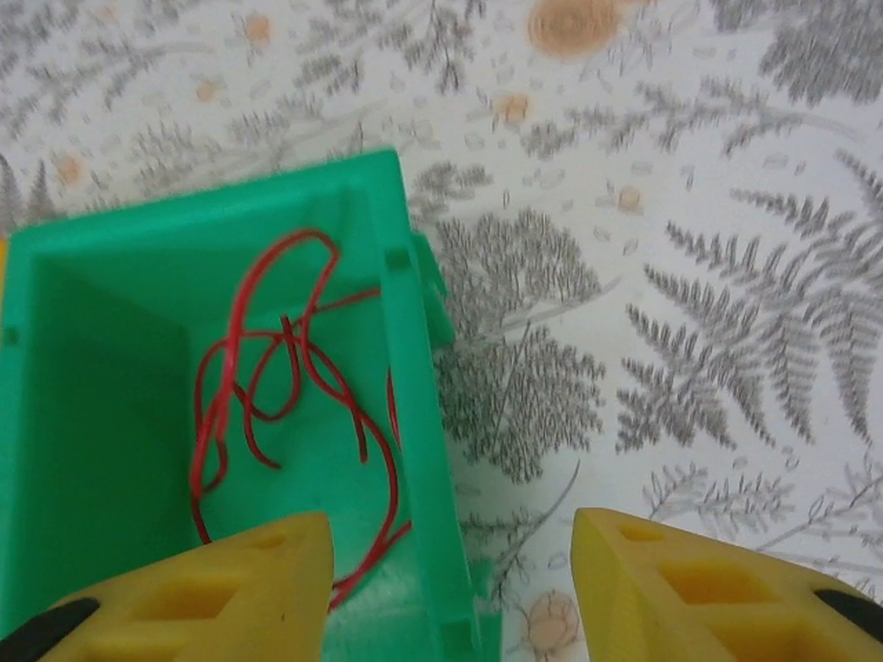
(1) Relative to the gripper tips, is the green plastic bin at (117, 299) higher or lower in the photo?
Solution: In the photo, the green plastic bin at (117, 299) appears higher than the gripper tips.
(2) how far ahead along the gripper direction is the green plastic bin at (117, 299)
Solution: About 10.1 cm.
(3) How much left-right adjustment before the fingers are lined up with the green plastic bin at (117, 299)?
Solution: 11.2 cm left, approximately.
